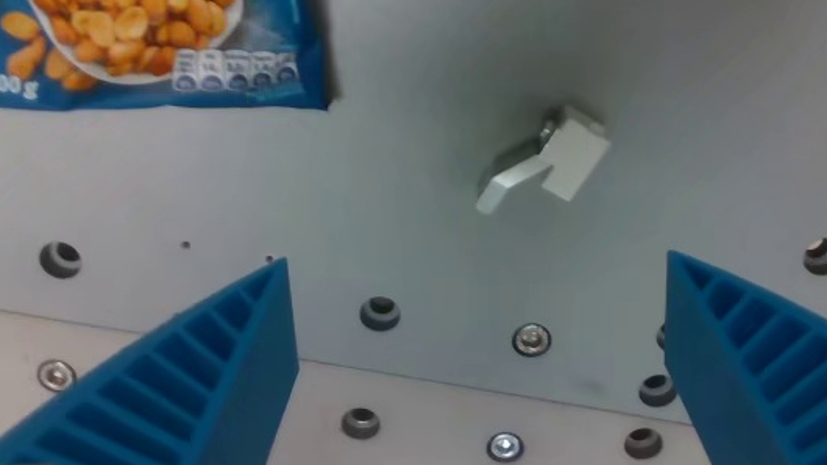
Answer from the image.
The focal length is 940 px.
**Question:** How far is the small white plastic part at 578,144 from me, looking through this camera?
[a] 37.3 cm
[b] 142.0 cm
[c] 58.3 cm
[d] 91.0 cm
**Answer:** [a]

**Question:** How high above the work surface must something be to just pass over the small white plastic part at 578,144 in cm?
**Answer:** 2.3 cm

